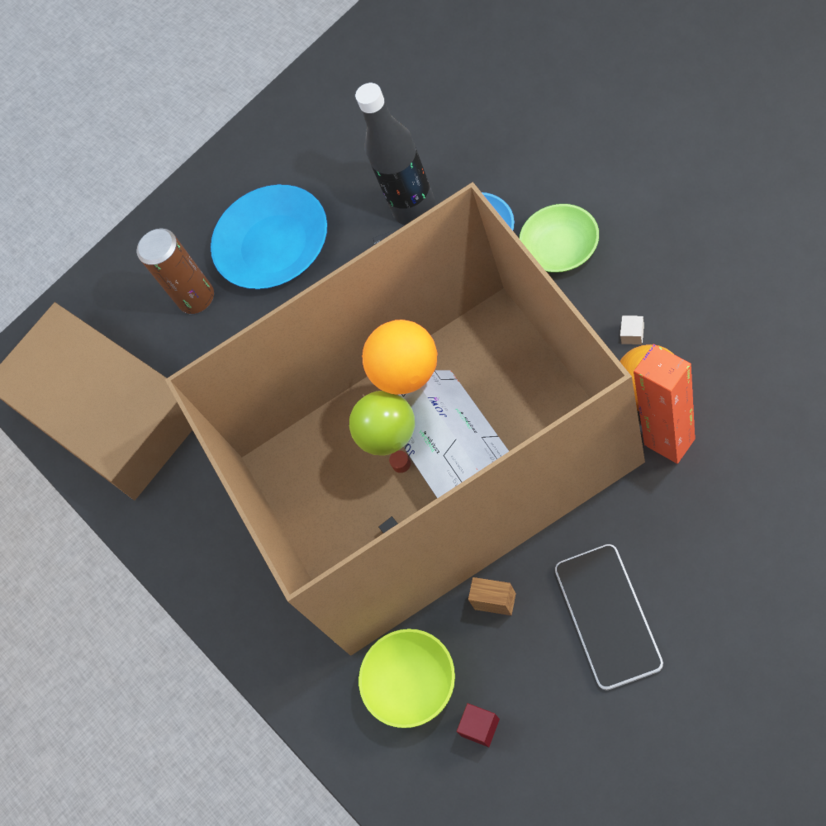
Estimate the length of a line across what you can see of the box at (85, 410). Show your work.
Physical size: about 14.2 cm
Edges: (60, 444), (129, 353)
Apparent size = sqrt((129 - 60)^2 + (444 - 353)^2) = 114 px
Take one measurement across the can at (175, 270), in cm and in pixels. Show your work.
Physical size: about 5.0 cm
Edges: (160, 283), (191, 258)
Apparent size = sqrt((191 - 160)^2 + (283 - 258)^2) = 40 px
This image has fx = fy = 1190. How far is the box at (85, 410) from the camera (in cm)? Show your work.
Distance = focal length * physical size / apparent size = 1190 * 14.2 / 114 = 148.2 cm
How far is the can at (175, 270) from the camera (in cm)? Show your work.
Distance = focal length * physical size / apparent size = 1190 * 5.0 / 40 = 148.8 cm
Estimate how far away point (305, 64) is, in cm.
173.6
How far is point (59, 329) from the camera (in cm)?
154.9
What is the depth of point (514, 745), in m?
1.257
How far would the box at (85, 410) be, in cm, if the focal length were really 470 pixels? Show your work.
Distance = focal length * physical size / apparent size = 470 * 14.2 / 114 = 58.5 cm
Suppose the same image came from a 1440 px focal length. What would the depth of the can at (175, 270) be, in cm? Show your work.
Distance = focal length * physical size / apparent size = 1440 * 5.0 / 40 = 180.0 cm
